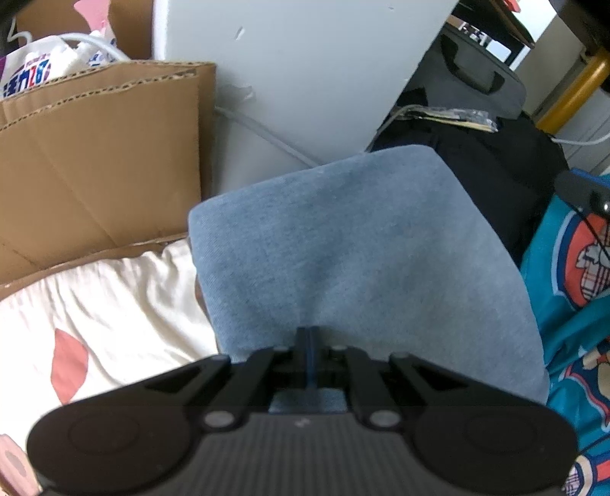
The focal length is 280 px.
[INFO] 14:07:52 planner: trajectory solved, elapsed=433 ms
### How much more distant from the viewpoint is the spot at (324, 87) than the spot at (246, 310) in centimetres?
By about 7.3 centimeters.

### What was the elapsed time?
433 ms

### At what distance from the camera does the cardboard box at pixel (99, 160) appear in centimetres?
15.5 centimeters from the camera.

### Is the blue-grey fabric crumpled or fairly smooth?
It is fairly smooth, with only slight creases.

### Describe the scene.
A black gripper is held over a piece of plain blue-grey fabric in a cluttered spot. Cardboard and a pale patterned cloth are on the left, with a large light grey object behind. Dark bags and a bright turquoise patterned fabric are on the right.

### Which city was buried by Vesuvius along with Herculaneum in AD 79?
Pompeii

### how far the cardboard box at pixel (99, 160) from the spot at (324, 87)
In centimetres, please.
Looks like 20.5 centimeters.

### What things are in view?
There is a black gripper, blue-grey fabric, cardboard, a pale patterned cloth, a large light grey object, white cables, dark bags and a colourful turquoise fabric.

